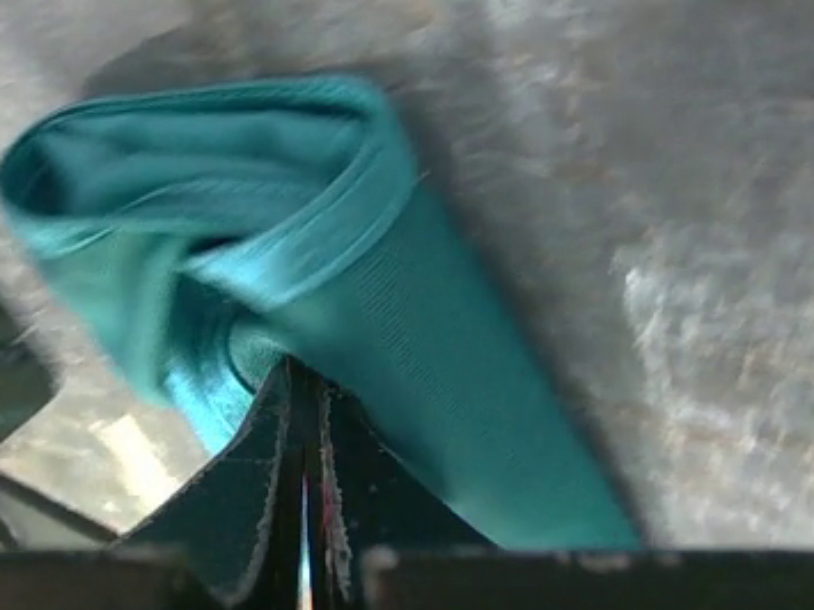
Are my fingertips within 0.05 metres of the cloth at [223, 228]?
(A) No (B) Yes
Answer:
B
